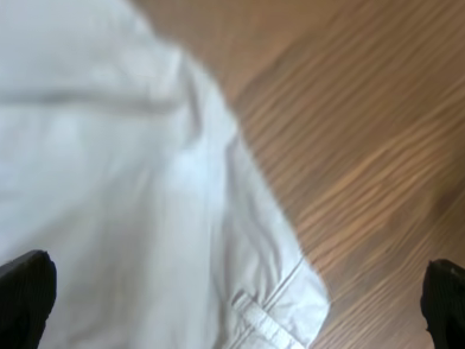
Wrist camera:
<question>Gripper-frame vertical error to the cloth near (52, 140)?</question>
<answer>Down: 0.048 m.</answer>
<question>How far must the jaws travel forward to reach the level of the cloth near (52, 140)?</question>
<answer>0.167 m.</answer>
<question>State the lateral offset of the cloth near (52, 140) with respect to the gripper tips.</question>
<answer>Left: 0.132 m.</answer>
